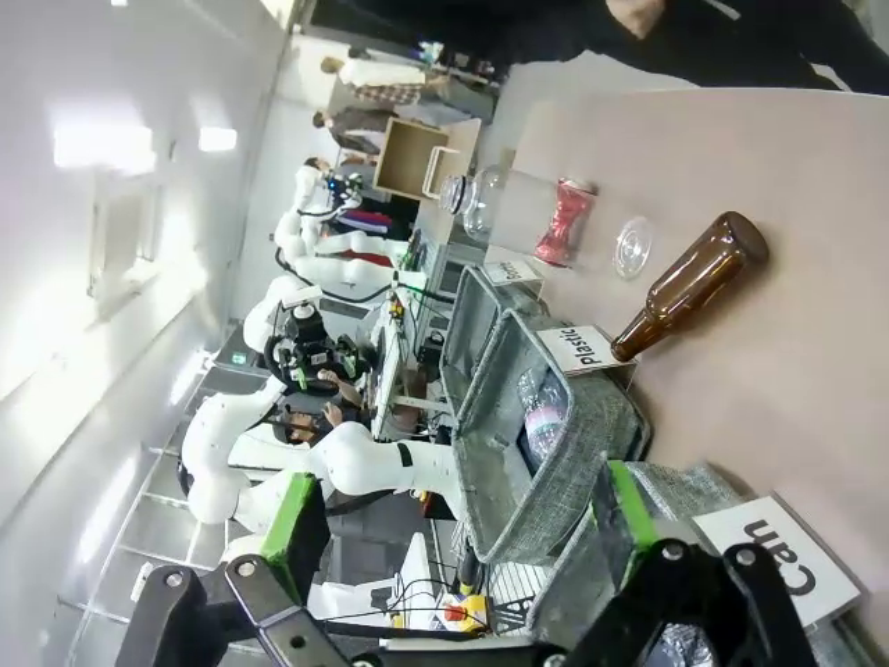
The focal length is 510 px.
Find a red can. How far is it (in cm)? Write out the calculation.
Position in the image: (563, 224)
Edge pixels: (551, 264), (579, 184)
Size in the image = sqrt((579 - 551)**2 + (264 - 184)**2) = 85 px
Real size ~ 11.9 cm
Depth = focal length * real size / size in the image = 510 * 11.9 / 85 = 71.4 cm
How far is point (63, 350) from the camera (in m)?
2.18
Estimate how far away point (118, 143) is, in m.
2.38
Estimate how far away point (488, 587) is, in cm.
106.2
